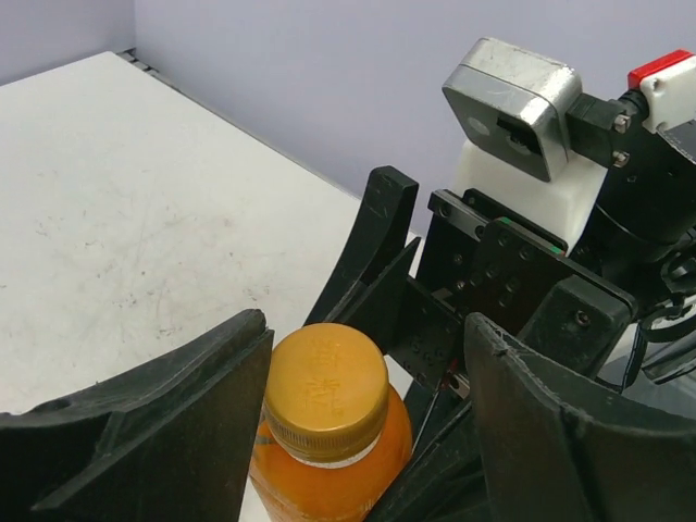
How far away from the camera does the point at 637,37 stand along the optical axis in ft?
1.744

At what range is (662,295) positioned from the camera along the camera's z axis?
0.806ft

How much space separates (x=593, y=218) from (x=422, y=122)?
0.510 metres

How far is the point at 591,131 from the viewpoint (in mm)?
145

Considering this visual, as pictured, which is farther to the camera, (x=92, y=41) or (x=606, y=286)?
(x=92, y=41)

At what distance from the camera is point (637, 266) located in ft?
0.745

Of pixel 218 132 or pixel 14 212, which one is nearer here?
pixel 14 212

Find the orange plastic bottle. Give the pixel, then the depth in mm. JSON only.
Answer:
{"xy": [327, 392], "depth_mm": 139}

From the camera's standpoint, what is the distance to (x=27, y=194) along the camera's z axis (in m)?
0.588

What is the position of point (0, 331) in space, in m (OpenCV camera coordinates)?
(-0.339, 0.069, 0.479)

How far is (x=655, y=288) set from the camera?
246 millimetres

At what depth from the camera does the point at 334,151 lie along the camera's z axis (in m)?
0.798

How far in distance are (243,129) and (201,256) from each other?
28.3 centimetres

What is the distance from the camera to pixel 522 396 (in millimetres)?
83

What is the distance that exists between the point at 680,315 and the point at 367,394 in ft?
0.711

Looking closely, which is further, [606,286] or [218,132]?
[218,132]

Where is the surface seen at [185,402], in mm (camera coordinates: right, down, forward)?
(-30, 26, 89)

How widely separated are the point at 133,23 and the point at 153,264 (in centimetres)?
50.5
